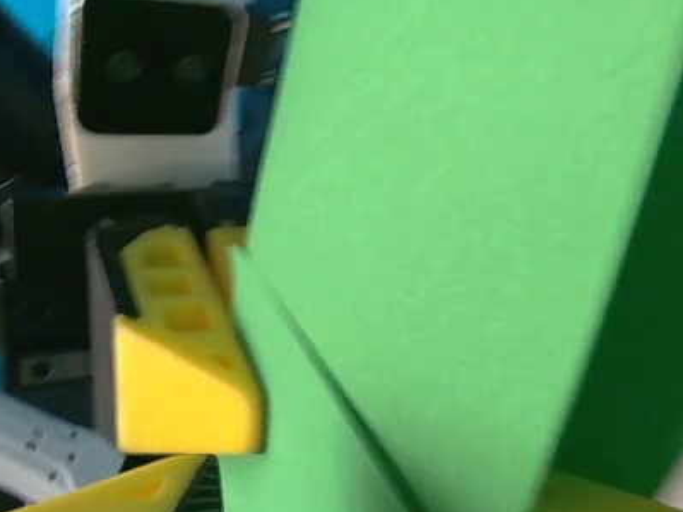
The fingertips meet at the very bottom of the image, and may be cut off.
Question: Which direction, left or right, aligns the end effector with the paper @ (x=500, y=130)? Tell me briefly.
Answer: From what I can see, right.

